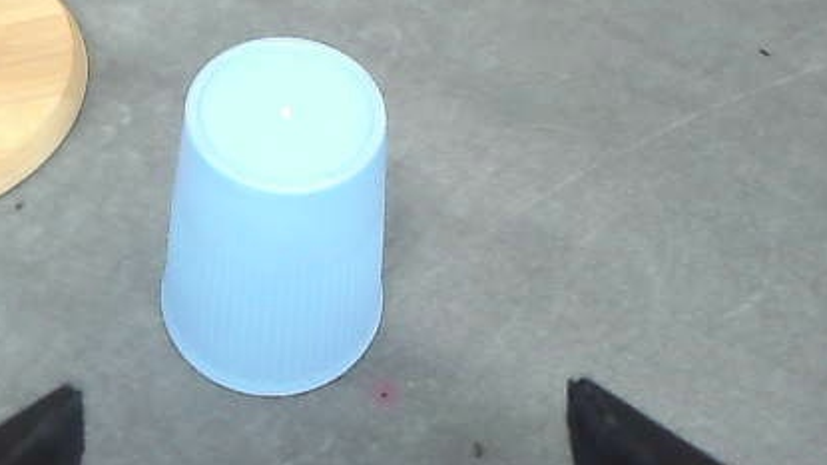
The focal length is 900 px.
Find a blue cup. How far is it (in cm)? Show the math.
Pixel: (275, 238)
Edges: (172, 213), (383, 219)
Size in pixels = sqrt((383 - 172)**2 + (219 - 213)**2) = 211 px
Real size ~ 6.5 cm
Depth = focal length * real size / size in pixels = 900 * 6.5 / 211 = 27.7 cm
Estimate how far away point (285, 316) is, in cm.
28.0
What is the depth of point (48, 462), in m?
0.108
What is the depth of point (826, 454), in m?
0.325
